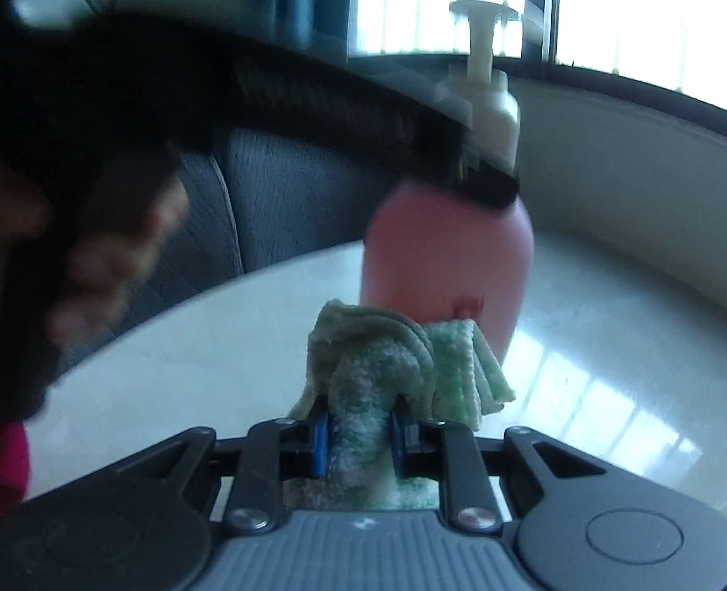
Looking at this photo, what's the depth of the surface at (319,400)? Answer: 125 millimetres
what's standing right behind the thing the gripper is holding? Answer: a pink pump bottle
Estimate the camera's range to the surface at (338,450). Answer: 110 millimetres
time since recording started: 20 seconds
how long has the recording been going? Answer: 20 seconds
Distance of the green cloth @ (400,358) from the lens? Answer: 122 millimetres
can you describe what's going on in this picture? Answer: a black gripper is holding a crumpled, pale green cloth, with a pink bottle with a pump top just beyond it. on the left, a blurry hand is holding a black device that reaches across the view. there's a shiny pale surface below and bright windows at the back.
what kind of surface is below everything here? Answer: it's a smooth, pale, shiny surface that reflects the window light.
